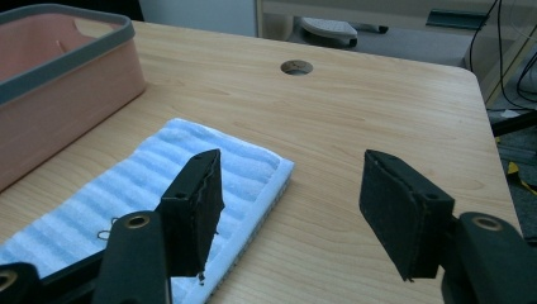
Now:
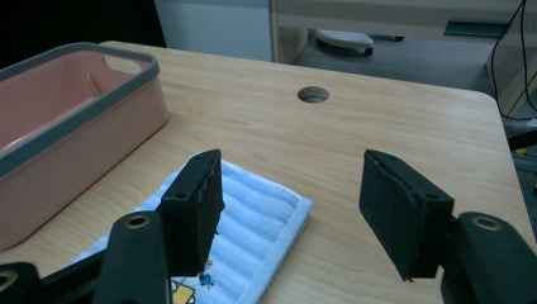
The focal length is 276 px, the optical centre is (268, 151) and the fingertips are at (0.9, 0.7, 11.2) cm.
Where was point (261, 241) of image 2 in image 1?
[240, 202]
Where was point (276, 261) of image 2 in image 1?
[255, 220]
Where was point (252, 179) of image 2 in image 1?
[232, 142]
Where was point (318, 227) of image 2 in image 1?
[299, 190]
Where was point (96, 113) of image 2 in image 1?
[63, 70]
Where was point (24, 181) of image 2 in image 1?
out of view
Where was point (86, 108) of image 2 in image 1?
[51, 63]
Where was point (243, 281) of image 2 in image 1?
[220, 240]
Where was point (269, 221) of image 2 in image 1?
[248, 181]
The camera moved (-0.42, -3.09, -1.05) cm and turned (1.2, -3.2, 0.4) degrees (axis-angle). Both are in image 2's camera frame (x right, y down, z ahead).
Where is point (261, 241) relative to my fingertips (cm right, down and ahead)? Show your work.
Match in image 1: (240, 202)
Lens distortion: small
Without the rotation = (240, 202) rotated by (-1.2, 3.2, -0.4) degrees = (256, 208)
Disparity in y = 208 - 241 = -33 px
Pixels from centre = 208 - 151 = 57 px
Depth = (focal length · move down - pixels from centre · move ahead) / disparity = (276 · (-3.09) - 57 · (-1.05)) / (-33) = (-852.84 - (-59.85)) / (-33) = -792.99 / (-33) = 24.0 cm
Right of the camera = (x - centre x) · depth / focal length = (261 - 268) · 24.0 / 276 = -0.6 cm
Down from the camera = (y - centre y) · depth / focal length = (241 - 151) · 24.0 / 276 = 7.8 cm
Offset = (right, down, depth) - fingertips = (-0.6, 7.8, 24.0) - (0.9, 0.7, 11.2) = (-1.5, 7.1, 12.8) cm
If I closed now, would that point be between the fingertips? no
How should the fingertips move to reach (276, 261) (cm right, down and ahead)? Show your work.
Match in image 1: (255, 220)
Lens distortion: small
Without the rotation = (255, 220) rotated by (-1.2, 3.2, -0.4) degrees = (271, 226)
Disparity in y = 226 - 261 = -35 px
Pixels from centre = 226 - 151 = 75 px
Depth = (focal length · move down - pixels from centre · move ahead) / disparity = (276 · (-3.09) - 75 · (-1.05)) / (-35) = (-852.84 - (-78.75)) / (-35) = -774.09 / (-35) = 22.1 cm
Right of the camera = (x - centre x) · depth / focal length = (276 - 268) · 22.1 / 276 = 0.6 cm
Down from the camera = (y - centre y) · depth / focal length = (261 - 151) · 22.1 / 276 = 8.8 cm
Offset = (right, down, depth) - fingertips = (0.6, 8.8, 22.1) - (0.9, 0.7, 11.2) = (-0.3, 8.1, 10.9) cm
If I closed now, would that point be between the fingertips? no
